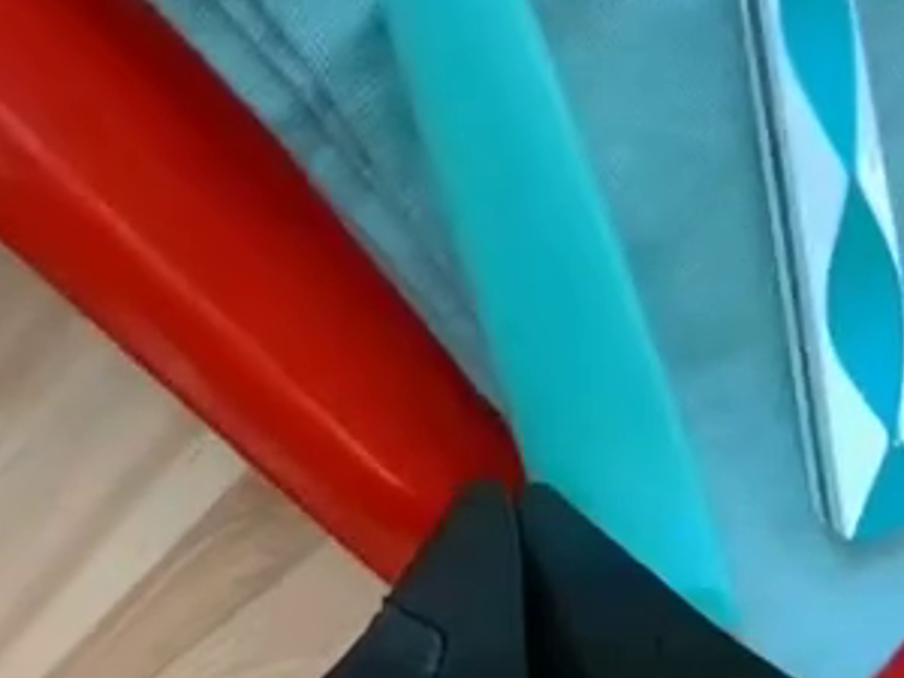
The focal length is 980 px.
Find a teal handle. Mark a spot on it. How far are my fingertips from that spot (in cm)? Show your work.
Where the fingertips would meet: at (524, 537), depth ≈ 11.0 cm
Teal handle: at (552, 284), depth ≈ 11.4 cm
Forward = object depth − fingertip depth = 11.4 − 11.0 = 0.4 cm
Right of the fingertips ≈ 0.4 cm
Down from the fingertips ≈ -2.9 cm
Total distance = √(forward² + right² + down²) = √(0.4² + 0.4² + (-2.9)²) = 3.0 cm
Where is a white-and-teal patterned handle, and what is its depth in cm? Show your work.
Location: (860, 375)
Edges: (768, 182), (881, 164)
Size in the image = √((881 − 768)² + (182 − 164)²) = 114 px
Physical size ≈ 1.4 cm
Depth = focal length × physical size ÷ size in the image = 980 × 1.4 ÷ 114 = 12.0 cm
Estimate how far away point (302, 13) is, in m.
0.103
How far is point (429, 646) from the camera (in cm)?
6.8
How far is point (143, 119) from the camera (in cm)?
10.6
